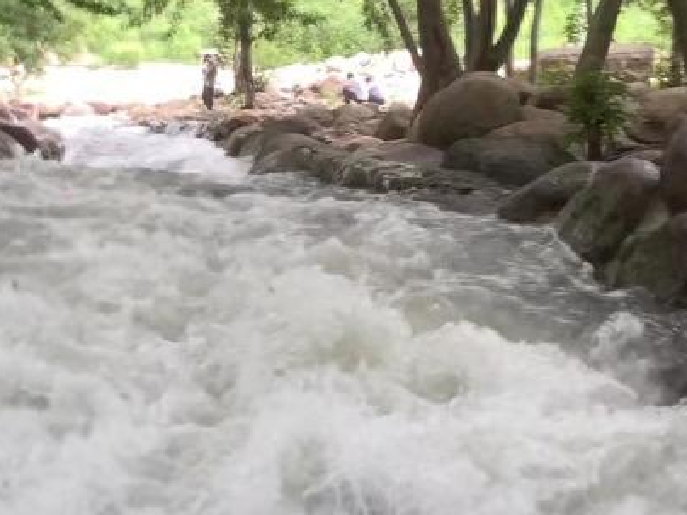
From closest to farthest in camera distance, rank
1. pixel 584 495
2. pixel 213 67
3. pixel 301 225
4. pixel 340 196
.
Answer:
pixel 584 495
pixel 301 225
pixel 340 196
pixel 213 67

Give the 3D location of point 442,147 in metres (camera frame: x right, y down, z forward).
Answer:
(0.91, -1.02, 9.05)

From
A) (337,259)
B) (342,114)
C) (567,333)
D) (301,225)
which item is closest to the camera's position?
(567,333)

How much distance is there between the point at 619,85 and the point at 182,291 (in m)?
4.30

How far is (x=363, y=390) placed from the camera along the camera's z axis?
3680 millimetres

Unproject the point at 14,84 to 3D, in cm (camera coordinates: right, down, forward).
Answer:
(-803, -424, 2347)

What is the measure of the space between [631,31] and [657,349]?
2169 cm

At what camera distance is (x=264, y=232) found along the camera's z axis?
594 centimetres

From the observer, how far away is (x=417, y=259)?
17.6 ft

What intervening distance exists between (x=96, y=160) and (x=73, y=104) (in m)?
10.4

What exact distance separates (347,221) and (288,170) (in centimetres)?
316

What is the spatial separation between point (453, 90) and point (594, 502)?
21.1 ft

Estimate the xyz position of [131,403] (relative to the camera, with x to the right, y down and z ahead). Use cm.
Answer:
(-78, 54, 356)

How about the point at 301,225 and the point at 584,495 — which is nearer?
the point at 584,495

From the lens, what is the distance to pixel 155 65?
1125 inches

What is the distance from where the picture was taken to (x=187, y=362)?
393 centimetres

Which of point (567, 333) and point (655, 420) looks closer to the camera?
point (655, 420)

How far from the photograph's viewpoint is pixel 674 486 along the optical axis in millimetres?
3252

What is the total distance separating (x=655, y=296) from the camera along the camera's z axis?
15.4 ft

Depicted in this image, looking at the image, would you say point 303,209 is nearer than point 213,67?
Yes

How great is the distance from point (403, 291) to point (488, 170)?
11.6 feet

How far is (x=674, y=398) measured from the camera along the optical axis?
3.81 meters

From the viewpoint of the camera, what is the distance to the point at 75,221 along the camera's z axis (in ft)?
19.3
